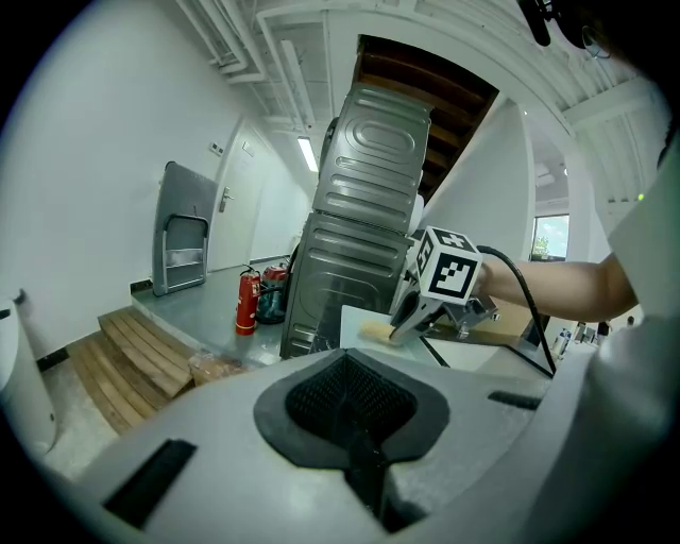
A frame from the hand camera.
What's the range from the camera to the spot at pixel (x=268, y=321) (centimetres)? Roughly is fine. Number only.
120
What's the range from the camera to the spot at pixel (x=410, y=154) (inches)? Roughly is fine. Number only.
27
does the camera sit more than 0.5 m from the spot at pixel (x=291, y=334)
Yes
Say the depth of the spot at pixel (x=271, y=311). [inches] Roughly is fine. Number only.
49
